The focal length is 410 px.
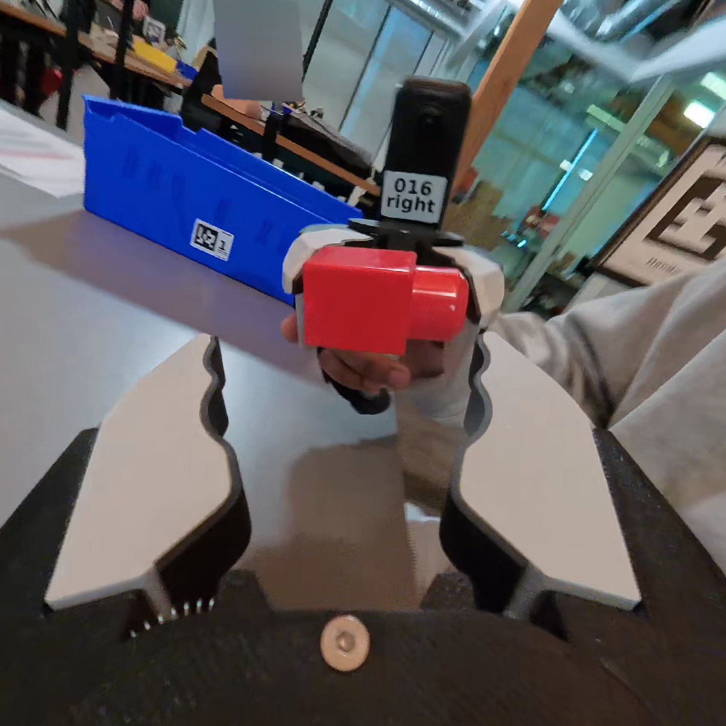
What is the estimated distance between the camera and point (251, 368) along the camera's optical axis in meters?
0.320

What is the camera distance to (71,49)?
2.983 feet

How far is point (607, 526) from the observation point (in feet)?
0.225

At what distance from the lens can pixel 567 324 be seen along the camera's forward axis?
0.415 m

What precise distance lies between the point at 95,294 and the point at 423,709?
34.4 cm

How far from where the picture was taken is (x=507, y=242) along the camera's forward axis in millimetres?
5035

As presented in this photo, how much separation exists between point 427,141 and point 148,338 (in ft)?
0.745

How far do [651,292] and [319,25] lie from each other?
10.744 ft

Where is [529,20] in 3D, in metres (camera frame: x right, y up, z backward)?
(0.939, 1.935, -2.354)

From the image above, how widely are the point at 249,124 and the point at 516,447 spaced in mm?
1800

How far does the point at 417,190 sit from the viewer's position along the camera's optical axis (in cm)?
26.4

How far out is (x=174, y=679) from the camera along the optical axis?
0.152 feet

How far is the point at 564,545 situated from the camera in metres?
0.066

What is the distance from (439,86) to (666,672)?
260 mm

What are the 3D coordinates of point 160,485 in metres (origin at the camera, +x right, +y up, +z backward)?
(-0.037, -0.022, -0.074)

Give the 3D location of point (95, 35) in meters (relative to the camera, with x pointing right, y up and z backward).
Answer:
(-2.100, 2.555, -3.161)

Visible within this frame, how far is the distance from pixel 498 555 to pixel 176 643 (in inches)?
1.86

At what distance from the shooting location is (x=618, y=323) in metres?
0.368
